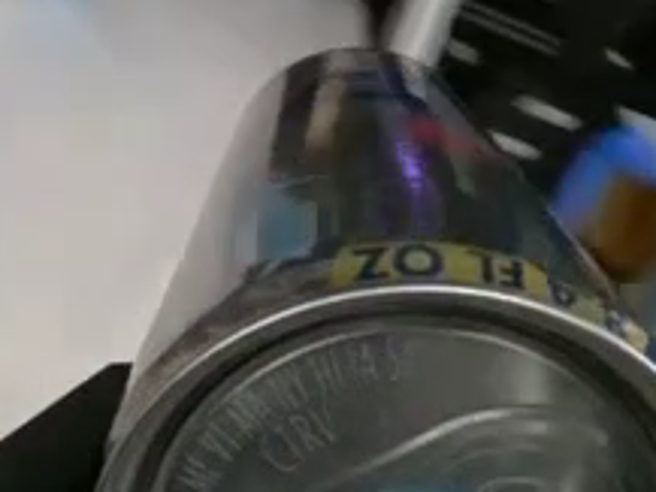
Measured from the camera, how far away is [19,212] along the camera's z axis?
0.440 meters

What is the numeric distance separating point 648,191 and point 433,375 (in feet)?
3.373

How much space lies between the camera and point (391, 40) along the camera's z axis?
1.964 ft

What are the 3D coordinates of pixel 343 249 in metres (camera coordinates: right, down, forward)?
(0.001, 0.000, 0.074)

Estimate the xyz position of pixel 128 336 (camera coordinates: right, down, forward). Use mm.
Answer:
(-92, 41, 441)

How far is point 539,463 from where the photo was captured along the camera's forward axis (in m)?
0.075

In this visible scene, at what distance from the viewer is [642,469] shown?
0.076 m

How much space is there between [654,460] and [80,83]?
45.5 centimetres

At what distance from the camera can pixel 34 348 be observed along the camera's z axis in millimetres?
413

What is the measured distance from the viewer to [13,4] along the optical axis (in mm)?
492

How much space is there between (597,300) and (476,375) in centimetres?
1.1

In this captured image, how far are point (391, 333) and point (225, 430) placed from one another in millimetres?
15

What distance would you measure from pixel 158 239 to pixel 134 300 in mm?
37

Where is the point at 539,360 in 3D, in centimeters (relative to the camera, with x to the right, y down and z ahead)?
(1.5, 0.8, 7.4)

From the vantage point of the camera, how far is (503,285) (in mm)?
72

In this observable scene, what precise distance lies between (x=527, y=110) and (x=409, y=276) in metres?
0.686

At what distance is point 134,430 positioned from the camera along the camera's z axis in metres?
0.072

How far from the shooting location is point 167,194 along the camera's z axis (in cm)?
48.9
